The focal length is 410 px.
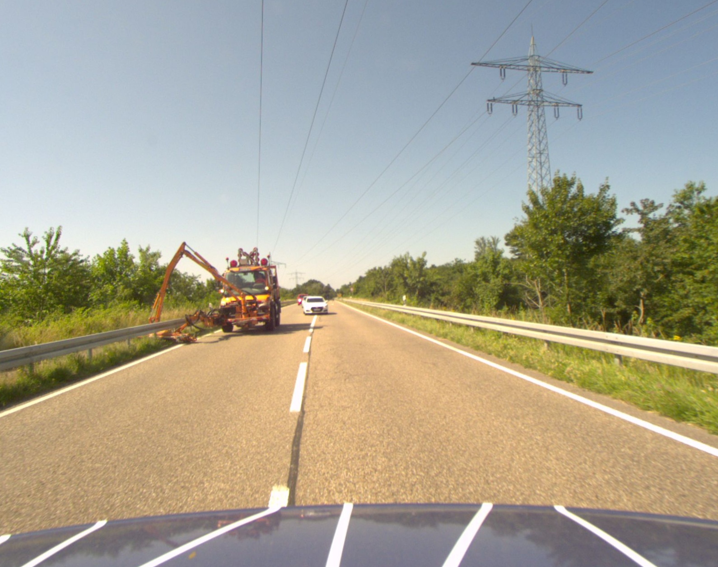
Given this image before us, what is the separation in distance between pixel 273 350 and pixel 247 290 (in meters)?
6.82

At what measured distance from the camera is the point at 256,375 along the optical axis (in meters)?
8.45

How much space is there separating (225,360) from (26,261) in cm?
1645

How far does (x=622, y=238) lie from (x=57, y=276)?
2708 cm

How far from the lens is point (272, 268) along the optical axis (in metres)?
19.8

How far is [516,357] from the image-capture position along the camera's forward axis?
8.44 m

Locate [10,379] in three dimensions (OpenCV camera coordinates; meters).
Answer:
(-6.14, 1.70, 7.02)

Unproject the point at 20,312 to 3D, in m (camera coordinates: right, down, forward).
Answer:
(-16.78, 1.44, 19.87)

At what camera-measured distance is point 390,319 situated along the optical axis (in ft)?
74.2

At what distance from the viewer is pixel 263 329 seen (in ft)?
64.7

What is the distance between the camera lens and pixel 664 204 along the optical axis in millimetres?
15288

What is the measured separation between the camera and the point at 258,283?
61.1 feet

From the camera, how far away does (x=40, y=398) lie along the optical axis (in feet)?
22.2

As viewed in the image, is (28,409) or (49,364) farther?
(49,364)

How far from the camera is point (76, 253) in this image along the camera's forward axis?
20.9 m

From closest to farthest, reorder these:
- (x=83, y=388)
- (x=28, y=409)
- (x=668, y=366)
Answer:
1. (x=668, y=366)
2. (x=28, y=409)
3. (x=83, y=388)

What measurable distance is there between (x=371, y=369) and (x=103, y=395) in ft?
16.6

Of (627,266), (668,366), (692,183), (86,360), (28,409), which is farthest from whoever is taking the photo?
(692,183)

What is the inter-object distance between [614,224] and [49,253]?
2790cm

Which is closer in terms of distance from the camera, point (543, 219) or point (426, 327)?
point (426, 327)

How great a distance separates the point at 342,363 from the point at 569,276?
15303 millimetres

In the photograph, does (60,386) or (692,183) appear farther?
(692,183)

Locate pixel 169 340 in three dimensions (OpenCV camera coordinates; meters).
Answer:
(-6.36, 1.90, 13.51)
